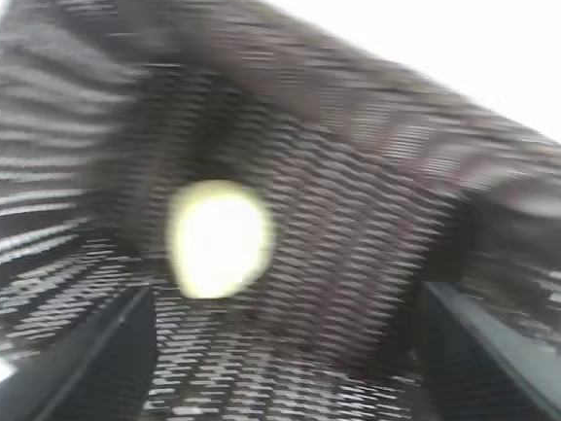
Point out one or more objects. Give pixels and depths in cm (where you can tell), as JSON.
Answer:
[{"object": "pastry", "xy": [220, 238]}, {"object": "basket", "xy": [369, 155], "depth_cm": 30.6}]

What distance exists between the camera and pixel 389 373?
1.007 ft

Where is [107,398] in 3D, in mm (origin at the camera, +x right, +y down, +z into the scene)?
(-32, 35, 94)

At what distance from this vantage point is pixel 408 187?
0.30m

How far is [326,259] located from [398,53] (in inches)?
5.25

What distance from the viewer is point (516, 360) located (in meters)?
0.08

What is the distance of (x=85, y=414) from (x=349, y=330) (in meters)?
0.24

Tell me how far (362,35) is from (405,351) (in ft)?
0.64

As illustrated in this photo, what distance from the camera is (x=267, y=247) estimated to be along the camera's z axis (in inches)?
12.38

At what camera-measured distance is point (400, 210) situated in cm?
30.5

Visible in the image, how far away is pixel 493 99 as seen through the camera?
297mm

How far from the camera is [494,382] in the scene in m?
0.09

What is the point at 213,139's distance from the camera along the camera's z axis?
1.031 feet

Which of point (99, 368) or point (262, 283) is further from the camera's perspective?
point (262, 283)

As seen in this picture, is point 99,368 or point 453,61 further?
point 453,61

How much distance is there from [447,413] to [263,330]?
217 mm

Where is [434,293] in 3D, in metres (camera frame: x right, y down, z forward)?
(0.034, 0.018, 0.111)
